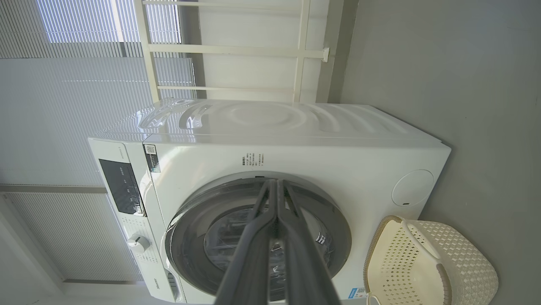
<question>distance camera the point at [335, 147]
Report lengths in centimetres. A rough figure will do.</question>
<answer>About 43 cm</answer>
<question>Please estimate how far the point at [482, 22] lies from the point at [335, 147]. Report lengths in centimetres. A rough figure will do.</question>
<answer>About 38 cm</answer>
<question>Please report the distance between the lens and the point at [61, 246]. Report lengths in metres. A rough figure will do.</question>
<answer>About 1.57 m</answer>
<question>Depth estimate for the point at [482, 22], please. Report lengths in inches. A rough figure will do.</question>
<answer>About 15 in</answer>
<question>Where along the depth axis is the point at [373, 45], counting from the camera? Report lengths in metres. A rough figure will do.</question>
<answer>About 0.80 m</answer>
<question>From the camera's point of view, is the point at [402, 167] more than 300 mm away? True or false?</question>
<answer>True</answer>
